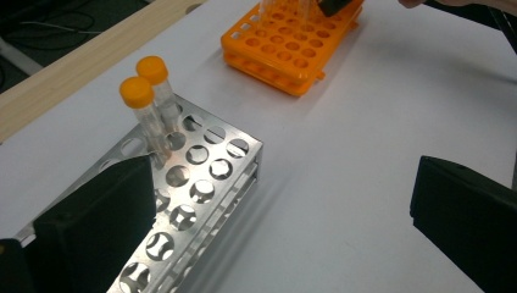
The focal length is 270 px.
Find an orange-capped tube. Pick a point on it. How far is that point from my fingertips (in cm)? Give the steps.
Where the fingertips would meet: at (281, 164), depth ≈ 11.4 cm
Orange-capped tube: at (151, 67), depth ≈ 19.0 cm
Ahead = object depth − fingertip depth = 19.0 − 11.4 = 7.6 cm
Right of the fingertips ≈ -8.7 cm
Down from the fingertips ≈ -6.4 cm
Distance = √(ahead² + right² + down²) = √(7.6² + (-8.7)² + (-6.4)²) = 13.2 cm
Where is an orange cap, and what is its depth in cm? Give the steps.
Location: (137, 94)
Edge pixels: (131, 77), (141, 106)
Apparent span = √((141 − 131)² + (106 − 77)²) = 31 px
True span ≈ 2.1 cm
Depth = focal length × true span / apparent span = 270 × 2.1 / 31 = 18.3 cm
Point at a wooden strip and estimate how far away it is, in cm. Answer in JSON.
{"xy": [29, 99], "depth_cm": 35.2}
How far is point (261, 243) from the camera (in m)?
0.254
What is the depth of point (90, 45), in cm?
41.1
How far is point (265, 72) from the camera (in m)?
0.340
